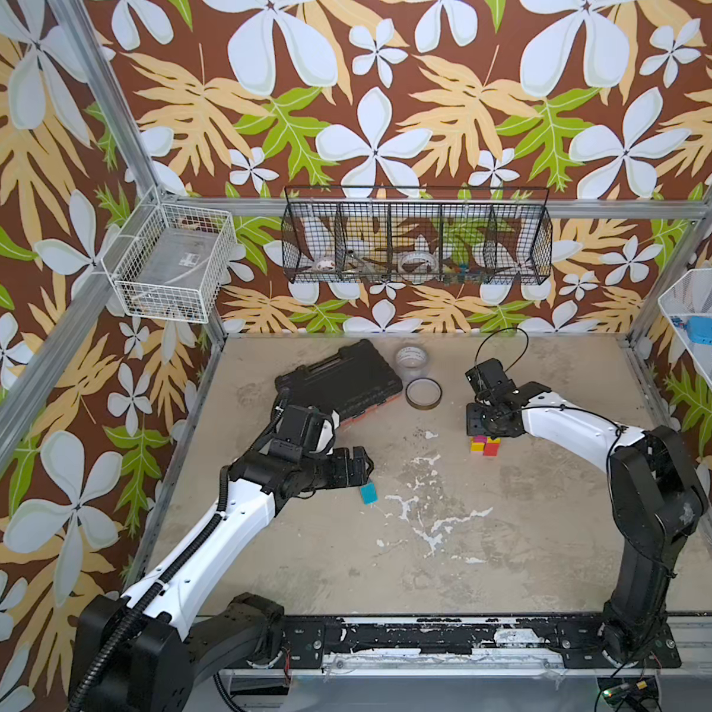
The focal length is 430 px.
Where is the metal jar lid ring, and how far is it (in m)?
(420, 390), 1.105 m
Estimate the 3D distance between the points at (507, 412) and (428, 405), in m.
0.40
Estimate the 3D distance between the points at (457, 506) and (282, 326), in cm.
70.6
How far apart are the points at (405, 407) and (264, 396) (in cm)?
35.7
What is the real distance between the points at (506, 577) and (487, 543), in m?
0.07
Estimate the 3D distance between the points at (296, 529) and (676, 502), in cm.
67.8
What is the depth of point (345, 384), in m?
1.07
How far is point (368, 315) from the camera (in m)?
1.22
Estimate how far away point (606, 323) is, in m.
1.24
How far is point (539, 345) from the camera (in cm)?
120.9
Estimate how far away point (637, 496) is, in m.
0.50
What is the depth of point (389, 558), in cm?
85.5
